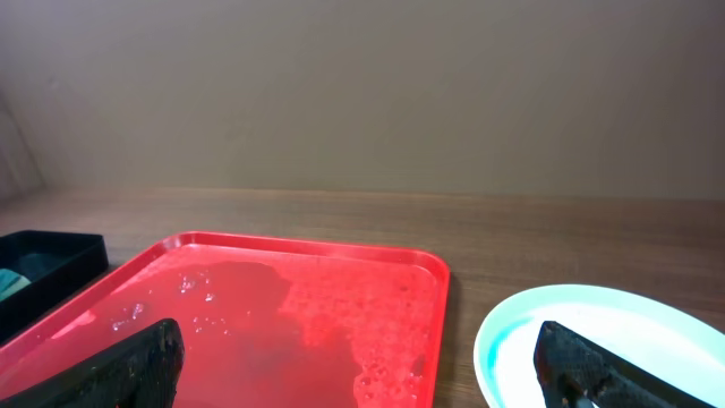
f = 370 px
(1) Find the distance between the plate seen at <634, 330> and the camera.
(A) 31.3cm
(B) 68.0cm
Solution: A
(2) The red tray seen at <307, 306> — depth?
(A) 38.7cm
(B) 303.4cm
(C) 152.7cm
(D) 76.8cm
Solution: A
(3) How far off is the plate seen at <634, 330> from the red tray seen at <307, 306>?
(A) 30.1cm
(B) 14.0cm
Solution: A
